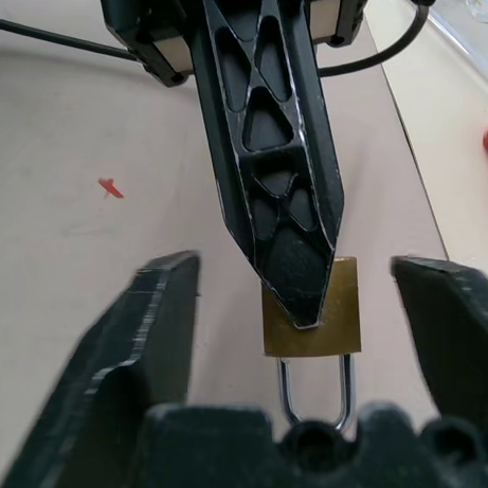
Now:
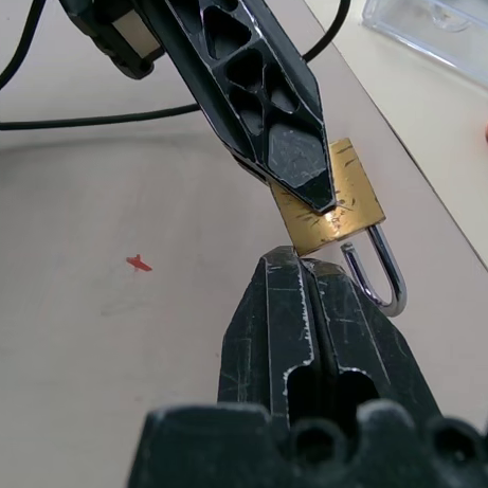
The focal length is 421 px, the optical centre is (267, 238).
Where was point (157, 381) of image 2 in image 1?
hidden
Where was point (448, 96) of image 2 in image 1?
[457, 88]
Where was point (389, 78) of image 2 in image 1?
[405, 54]
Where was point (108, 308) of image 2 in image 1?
[70, 229]
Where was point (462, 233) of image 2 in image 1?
[437, 229]
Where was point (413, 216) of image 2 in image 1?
[396, 202]
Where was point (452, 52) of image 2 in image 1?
[474, 43]
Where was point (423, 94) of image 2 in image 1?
[435, 80]
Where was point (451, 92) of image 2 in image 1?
[461, 85]
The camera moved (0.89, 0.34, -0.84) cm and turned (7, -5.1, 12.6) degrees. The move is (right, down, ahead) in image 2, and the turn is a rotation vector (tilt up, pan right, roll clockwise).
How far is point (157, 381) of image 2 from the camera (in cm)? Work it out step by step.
In image 1: hidden, so can't triangulate
Estimated depth ≈ 20.2 cm
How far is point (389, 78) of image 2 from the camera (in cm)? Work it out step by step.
In image 1: (405, 54)
Lens distortion: small
Corrected for the turn = (405, 54) rotated by (-7, 5.1, -12.6) degrees = (402, 79)
Shift in x = 402 - 389 = 13 px
Pixels from centre = 402 - 267 = 135 px
Depth = (focal length · move right - pixels from centre · move ahead) / shift = (421 · 0.89 - 135 · (-0.84)) / 13 = (374.69 - (-113.4)) / 13 = 488.09 / 13 = 37.5 cm
